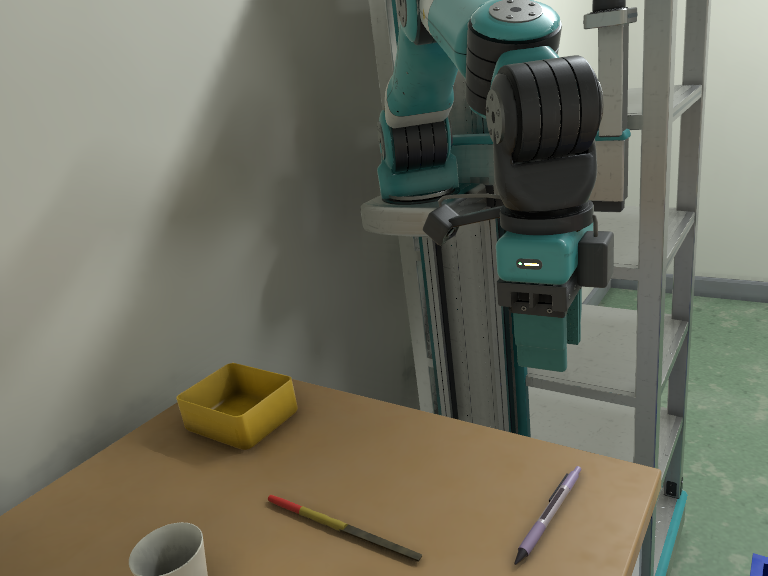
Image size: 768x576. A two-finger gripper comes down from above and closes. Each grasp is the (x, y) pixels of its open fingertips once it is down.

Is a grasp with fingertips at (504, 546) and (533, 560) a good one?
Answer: No

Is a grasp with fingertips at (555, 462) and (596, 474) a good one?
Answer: No

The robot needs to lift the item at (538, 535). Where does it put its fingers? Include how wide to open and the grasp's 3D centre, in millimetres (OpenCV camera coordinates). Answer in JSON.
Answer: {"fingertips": [[534, 509], [566, 521]], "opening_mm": 31, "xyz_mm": [156, 214, 576]}

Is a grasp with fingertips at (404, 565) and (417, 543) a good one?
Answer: No

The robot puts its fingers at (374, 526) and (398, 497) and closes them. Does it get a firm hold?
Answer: No

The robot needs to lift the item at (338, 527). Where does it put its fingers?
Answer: [[330, 539], [348, 517]]

